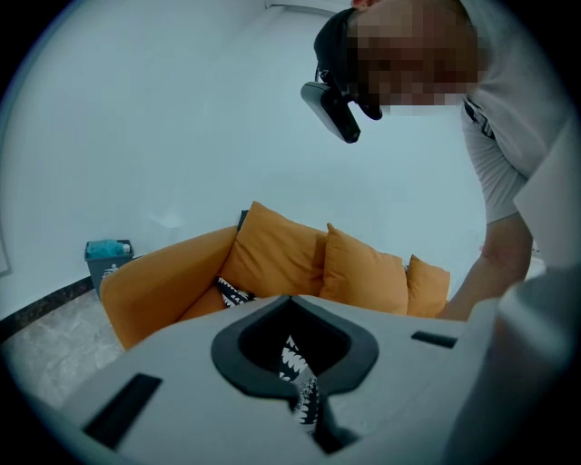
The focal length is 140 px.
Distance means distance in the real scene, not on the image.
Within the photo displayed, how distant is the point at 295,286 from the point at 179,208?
2.775ft

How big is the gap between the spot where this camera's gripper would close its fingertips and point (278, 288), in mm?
406

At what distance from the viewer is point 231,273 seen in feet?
1.606

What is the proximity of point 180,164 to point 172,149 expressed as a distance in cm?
14.5

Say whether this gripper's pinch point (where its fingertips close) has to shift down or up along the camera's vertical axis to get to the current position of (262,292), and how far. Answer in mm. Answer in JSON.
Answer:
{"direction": "down", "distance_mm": 171}

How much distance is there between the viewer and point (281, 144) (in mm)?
704

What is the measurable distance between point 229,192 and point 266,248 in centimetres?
43.4

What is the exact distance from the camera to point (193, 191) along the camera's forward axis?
0.714 m

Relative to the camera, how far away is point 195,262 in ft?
1.104

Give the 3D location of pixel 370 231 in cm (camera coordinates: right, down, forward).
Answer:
(50.5, -0.2, 79.1)

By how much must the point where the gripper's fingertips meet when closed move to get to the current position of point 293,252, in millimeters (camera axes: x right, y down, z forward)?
(4, 31, 425)

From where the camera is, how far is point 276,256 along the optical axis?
522mm

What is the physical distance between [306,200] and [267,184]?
9.17 inches

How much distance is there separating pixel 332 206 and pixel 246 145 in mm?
612

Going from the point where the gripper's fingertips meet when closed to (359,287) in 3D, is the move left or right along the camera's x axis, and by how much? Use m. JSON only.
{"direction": "right", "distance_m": 0.214}

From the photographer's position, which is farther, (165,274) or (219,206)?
(219,206)

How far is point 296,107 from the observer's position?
0.661 m

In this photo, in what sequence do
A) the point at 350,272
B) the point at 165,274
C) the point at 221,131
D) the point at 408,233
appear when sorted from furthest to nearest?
the point at 408,233, the point at 221,131, the point at 350,272, the point at 165,274

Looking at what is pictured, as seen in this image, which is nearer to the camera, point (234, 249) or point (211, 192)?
point (234, 249)

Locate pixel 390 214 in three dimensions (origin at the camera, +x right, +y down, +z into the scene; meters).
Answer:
(0.667, -0.112, 0.791)

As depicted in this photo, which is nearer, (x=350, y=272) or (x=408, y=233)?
(x=350, y=272)

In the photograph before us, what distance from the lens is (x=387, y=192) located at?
774mm

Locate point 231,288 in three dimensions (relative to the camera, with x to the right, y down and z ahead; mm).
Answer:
(-216, 206, 452)

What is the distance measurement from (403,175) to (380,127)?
37.1 cm

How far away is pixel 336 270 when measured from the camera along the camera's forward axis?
43.2cm

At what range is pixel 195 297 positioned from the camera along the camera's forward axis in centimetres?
36.5

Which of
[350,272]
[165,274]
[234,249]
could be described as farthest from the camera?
[234,249]
